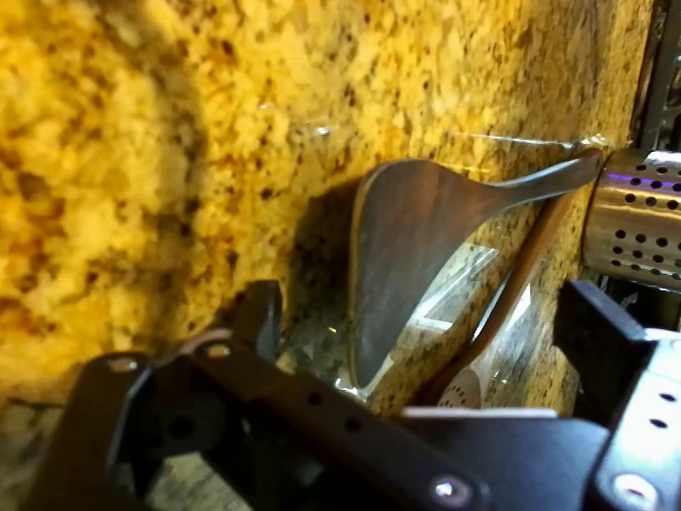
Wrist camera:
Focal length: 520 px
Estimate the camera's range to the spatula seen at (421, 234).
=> 20.4 centimetres.
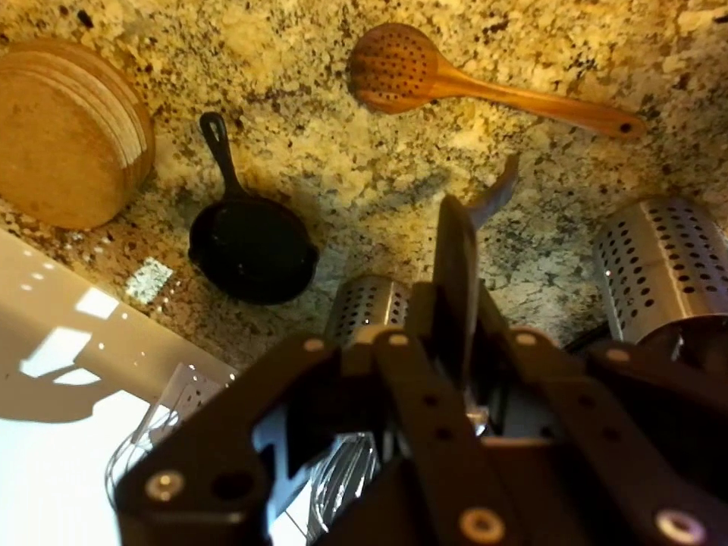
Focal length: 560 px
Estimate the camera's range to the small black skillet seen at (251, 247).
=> 67.5 centimetres.
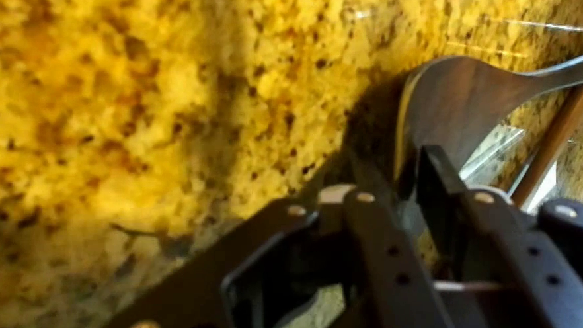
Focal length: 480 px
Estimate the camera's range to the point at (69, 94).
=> 10.7 centimetres.
